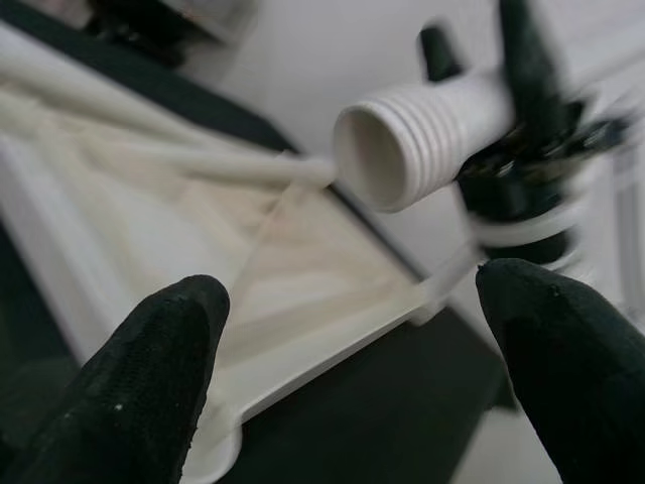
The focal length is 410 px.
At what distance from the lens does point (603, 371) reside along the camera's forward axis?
63mm

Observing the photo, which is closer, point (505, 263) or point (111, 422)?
point (111, 422)

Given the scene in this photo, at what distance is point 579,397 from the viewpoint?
6.6cm

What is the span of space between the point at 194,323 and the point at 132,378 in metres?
0.018

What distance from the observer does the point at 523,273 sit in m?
0.084

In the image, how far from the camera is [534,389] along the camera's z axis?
76 millimetres

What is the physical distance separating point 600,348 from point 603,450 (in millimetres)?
15

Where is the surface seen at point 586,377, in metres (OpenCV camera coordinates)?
(0.042, 0.022, 0.065)

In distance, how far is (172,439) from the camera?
0.221ft

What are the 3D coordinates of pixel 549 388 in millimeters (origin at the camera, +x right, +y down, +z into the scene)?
(39, 26, 72)

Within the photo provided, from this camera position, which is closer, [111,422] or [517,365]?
[111,422]

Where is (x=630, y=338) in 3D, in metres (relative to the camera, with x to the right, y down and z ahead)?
(0.047, 0.015, 0.063)

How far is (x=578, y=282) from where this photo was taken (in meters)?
0.074

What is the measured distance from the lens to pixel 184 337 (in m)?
0.075

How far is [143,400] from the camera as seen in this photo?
0.061 m

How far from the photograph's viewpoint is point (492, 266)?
3.86 inches

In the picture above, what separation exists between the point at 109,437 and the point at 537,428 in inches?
2.83

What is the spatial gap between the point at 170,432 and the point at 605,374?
0.228 ft

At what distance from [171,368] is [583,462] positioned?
6.9 centimetres

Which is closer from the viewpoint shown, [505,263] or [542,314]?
[542,314]

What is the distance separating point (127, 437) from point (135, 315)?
0.078 ft
